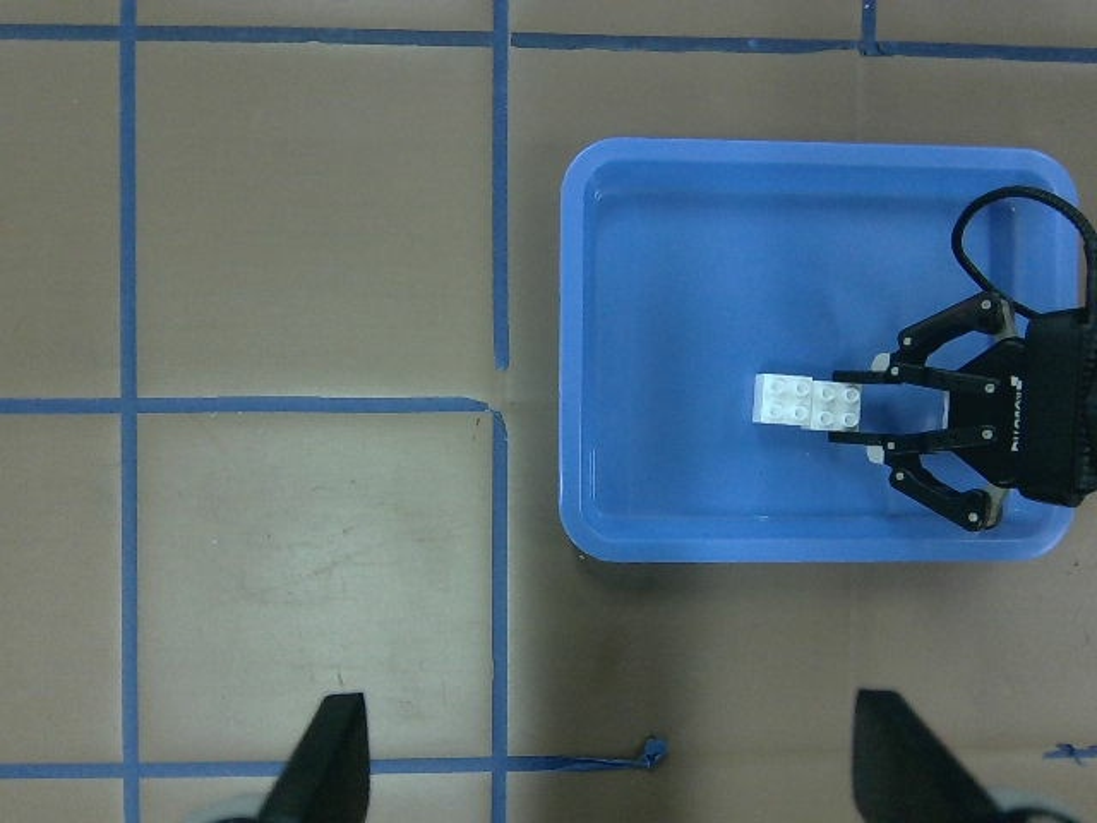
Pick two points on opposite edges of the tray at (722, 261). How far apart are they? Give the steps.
Actual span: about 26.2 cm
Edge pixels: (814, 560), (819, 145)
Apparent span = sqrt((819 - 814)^2 + (560 - 145)^2) = 415 px
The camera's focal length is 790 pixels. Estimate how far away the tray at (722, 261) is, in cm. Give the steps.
Depth = focal length * actual span / apparent span = 790 * 26.2 / 415 = 49.9 cm
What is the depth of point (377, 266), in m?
0.522
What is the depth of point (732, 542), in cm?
50.4
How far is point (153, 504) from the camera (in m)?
0.517
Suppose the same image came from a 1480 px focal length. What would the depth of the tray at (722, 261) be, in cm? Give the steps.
Depth = focal length * actual span / apparent span = 1480 * 26.2 / 415 = 93.4 cm
